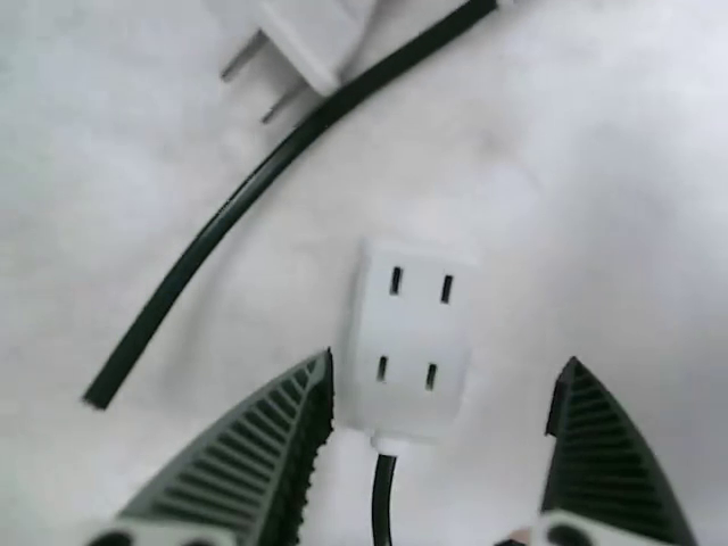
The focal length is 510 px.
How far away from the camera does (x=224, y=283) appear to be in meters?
0.144

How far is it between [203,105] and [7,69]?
47mm

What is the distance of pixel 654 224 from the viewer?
13.5cm

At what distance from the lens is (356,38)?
108 millimetres

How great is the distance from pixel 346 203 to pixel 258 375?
60mm

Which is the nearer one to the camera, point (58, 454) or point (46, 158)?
point (46, 158)

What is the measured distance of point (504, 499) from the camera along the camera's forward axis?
172mm

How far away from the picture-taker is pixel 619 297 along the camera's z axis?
143 millimetres

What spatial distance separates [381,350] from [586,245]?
0.202 feet

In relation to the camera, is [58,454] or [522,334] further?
[58,454]

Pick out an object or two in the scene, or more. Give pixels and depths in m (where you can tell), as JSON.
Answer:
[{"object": "black cord", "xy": [263, 171]}, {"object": "double outlet", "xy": [410, 342], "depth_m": 0.129}, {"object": "loose two-prong plug", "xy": [302, 39], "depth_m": 0.107}]

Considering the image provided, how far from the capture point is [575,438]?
0.101 m

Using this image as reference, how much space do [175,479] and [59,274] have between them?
0.087 metres

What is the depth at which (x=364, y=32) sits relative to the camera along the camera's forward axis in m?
0.118

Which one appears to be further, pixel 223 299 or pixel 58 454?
pixel 58 454

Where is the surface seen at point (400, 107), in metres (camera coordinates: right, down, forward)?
(0.009, -0.040, 0.125)

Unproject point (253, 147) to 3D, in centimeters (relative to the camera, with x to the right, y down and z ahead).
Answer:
(-2.8, -3.2, 12.9)

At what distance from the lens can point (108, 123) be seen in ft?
0.419
